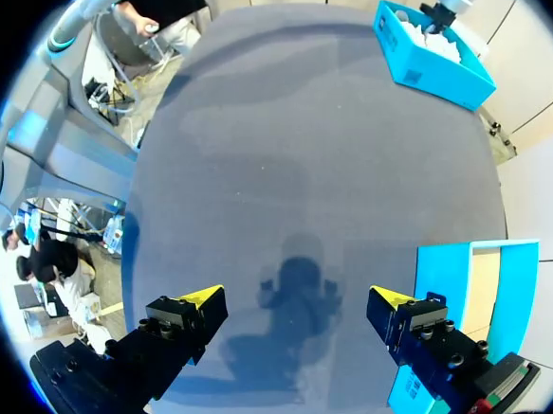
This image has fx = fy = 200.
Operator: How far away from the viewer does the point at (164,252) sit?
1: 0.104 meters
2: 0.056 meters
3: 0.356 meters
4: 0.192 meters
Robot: 3
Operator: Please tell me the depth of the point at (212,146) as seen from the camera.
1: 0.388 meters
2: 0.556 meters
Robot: 1
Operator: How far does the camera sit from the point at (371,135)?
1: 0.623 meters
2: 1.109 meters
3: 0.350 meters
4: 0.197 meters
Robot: 3
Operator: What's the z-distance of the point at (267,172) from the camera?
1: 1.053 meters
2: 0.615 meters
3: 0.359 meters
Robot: 3
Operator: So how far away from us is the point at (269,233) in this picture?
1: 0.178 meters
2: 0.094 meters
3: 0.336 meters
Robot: 3
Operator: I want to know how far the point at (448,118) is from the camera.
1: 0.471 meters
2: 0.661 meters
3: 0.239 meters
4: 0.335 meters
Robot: 4
